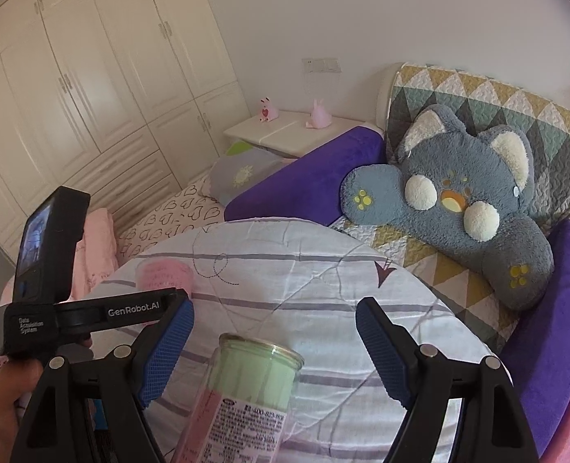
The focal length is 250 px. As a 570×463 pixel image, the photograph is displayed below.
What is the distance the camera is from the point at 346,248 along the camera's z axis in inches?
10.78

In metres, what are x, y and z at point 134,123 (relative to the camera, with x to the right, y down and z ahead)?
(-1.060, -0.778, 1.445)

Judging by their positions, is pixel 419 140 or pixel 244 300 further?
pixel 419 140

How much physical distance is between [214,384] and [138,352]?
85 millimetres

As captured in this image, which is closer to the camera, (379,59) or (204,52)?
(379,59)

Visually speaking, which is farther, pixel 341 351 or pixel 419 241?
pixel 419 241

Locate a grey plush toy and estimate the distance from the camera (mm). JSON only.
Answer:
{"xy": [462, 200], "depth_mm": 492}

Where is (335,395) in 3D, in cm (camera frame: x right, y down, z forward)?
(4.1, 12.7, 16.5)

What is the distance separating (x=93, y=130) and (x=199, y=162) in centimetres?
90.0

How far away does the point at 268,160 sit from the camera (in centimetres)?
108.3

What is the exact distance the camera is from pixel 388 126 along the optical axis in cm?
74.6

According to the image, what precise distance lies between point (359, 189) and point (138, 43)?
1769 millimetres

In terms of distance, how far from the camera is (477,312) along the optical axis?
1.465 feet

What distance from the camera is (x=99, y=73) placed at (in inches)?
43.64

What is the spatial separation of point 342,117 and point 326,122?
137 mm

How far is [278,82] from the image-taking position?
1410 mm

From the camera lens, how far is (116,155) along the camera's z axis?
1461 mm

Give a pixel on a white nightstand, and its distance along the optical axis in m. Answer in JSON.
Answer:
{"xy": [278, 134], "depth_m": 1.254}

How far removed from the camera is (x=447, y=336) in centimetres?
17.1
